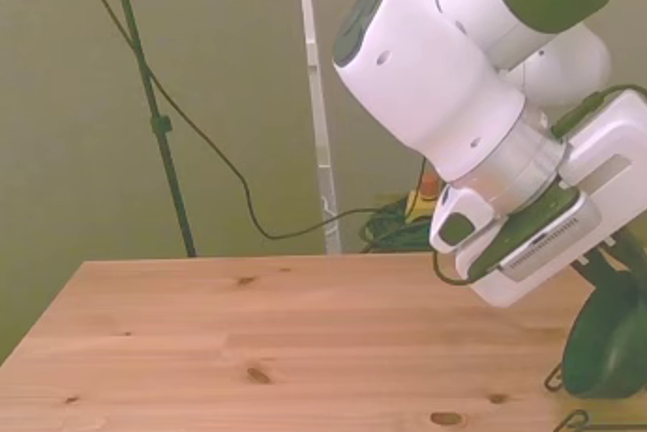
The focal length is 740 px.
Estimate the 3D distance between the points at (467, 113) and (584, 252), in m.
0.160
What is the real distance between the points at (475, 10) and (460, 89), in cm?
6.7
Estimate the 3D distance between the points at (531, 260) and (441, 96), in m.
0.164
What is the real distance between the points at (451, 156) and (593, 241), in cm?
13.8
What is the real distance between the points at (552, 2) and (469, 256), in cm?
20.1
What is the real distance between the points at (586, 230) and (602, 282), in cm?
5.9
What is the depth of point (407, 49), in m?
0.491
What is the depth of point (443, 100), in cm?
50.4
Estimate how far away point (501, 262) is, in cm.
60.8
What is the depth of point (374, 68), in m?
0.497
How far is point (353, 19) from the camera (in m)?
0.508
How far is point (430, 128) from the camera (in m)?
0.516
